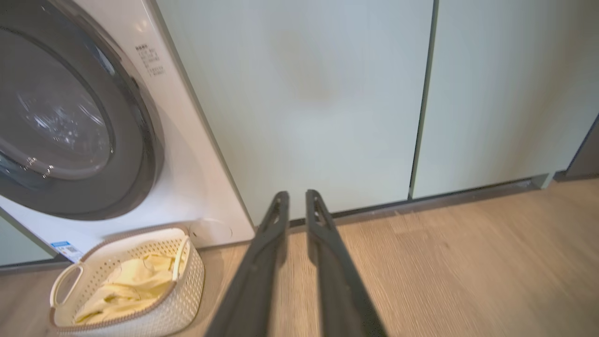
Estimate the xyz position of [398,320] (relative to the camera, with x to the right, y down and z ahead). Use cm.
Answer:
(19.9, 29.9, 44.1)

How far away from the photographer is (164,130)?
1.393ft

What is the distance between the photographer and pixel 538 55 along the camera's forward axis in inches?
15.44

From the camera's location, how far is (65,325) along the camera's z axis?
426mm

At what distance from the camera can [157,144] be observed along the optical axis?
1.372 ft

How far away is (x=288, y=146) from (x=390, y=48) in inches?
9.82

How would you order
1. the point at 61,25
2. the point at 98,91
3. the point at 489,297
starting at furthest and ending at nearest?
the point at 489,297, the point at 98,91, the point at 61,25

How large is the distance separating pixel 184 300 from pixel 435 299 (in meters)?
0.521

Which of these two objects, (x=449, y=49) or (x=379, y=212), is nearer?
(x=449, y=49)

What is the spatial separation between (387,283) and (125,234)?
2.145 feet

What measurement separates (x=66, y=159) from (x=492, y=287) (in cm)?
94.9

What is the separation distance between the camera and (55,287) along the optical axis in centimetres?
46.0

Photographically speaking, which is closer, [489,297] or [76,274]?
[489,297]

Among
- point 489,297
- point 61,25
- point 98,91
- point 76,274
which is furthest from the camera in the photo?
point 76,274

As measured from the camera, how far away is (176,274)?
447mm

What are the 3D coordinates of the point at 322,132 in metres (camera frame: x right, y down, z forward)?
(0.049, -0.071, 0.453)

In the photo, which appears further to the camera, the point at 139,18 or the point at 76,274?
the point at 76,274

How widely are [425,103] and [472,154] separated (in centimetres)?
20.2

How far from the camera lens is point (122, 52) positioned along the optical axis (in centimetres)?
33.9

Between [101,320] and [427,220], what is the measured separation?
778 millimetres

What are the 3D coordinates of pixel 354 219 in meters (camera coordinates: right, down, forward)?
(0.162, 0.147, 0.655)

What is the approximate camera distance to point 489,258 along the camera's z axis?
0.510 m

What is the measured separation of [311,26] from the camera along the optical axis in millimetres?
343
